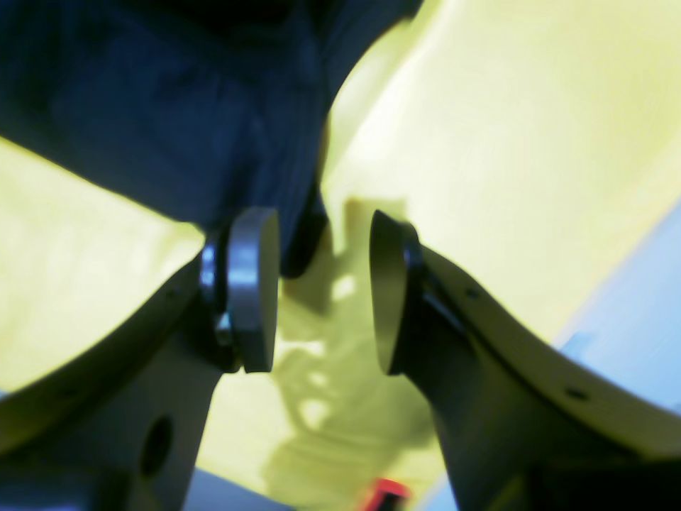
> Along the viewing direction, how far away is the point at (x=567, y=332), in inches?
It's about 12.1 inches away.
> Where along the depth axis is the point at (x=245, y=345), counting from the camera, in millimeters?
I'd say 93 millimeters.
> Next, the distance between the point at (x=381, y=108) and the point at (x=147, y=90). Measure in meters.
Just about 0.140 meters.
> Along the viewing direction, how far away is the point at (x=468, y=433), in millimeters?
About 75 millimeters.
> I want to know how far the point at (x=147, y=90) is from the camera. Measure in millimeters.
Approximately 221 millimeters.
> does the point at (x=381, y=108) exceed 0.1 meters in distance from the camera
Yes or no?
yes
